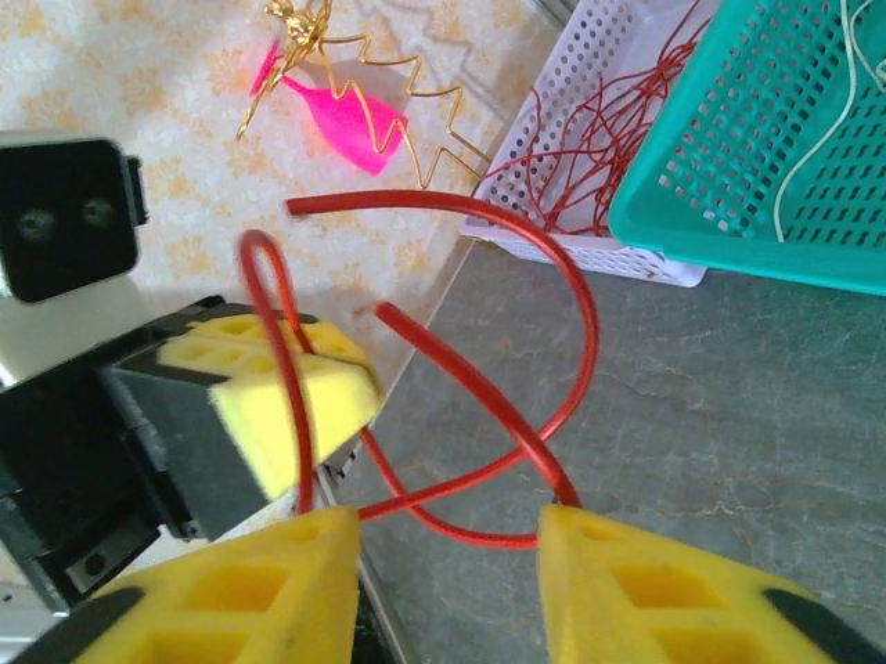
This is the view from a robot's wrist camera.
1. Give the horizontal offset in the image from the fingertips to the teal basket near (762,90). Give it in centimetres.
Right by 20.6 centimetres
2. Approach-axis distance from fingertips to the teal basket, please. Give it in centimetres.
Roughly 31.6 centimetres
3. What is the vertical displacement of the teal basket from the gripper axis in the end effector's frame in centimetres?
Up by 5.8 centimetres
